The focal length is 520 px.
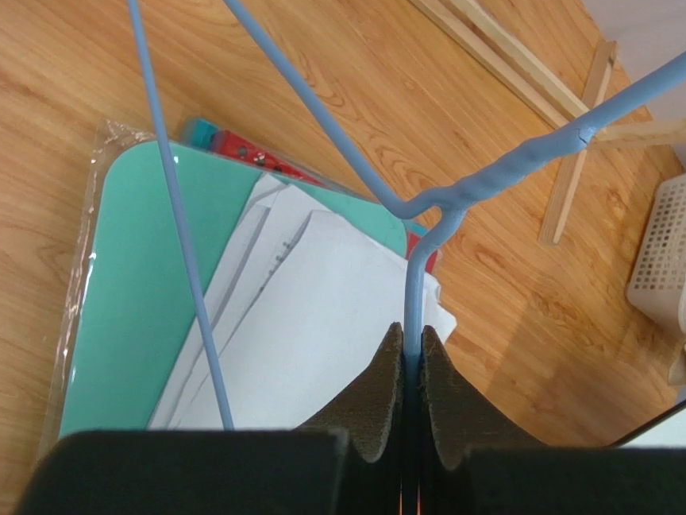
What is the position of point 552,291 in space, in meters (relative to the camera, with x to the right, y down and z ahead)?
(0.259, 0.041, 0.606)

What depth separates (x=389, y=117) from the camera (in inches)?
18.59

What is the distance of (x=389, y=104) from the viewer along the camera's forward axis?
1.547 feet

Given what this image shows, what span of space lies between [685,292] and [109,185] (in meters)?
0.624

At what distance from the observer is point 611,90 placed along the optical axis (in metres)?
0.644

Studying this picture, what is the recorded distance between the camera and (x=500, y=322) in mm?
563

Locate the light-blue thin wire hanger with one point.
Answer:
(420, 205)

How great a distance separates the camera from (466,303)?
53.6 centimetres

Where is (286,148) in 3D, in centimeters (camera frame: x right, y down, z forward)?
(-4.3, -8.7, 42.4)

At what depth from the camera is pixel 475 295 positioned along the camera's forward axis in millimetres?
540

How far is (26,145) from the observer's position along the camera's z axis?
0.343 meters

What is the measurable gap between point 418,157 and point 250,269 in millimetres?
209

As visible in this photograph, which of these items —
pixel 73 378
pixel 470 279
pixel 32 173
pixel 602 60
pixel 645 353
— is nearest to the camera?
pixel 73 378

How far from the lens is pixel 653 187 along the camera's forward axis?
71.0 centimetres

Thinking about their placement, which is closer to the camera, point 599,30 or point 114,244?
point 114,244

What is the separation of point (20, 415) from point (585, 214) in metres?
0.606

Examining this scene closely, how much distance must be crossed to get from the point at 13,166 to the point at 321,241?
196mm

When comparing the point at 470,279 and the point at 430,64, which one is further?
the point at 470,279
